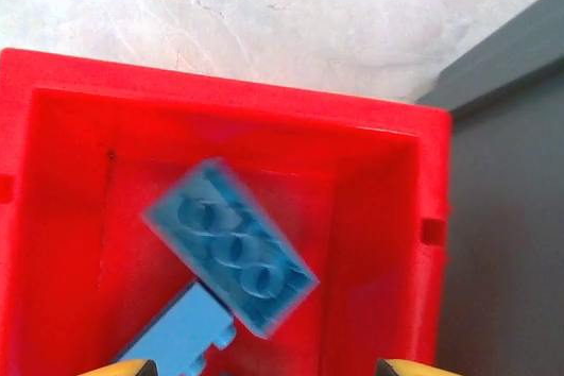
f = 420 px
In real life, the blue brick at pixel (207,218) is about 6.2cm long.
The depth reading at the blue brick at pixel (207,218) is 15.1cm.
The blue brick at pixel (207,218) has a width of 3.3cm.
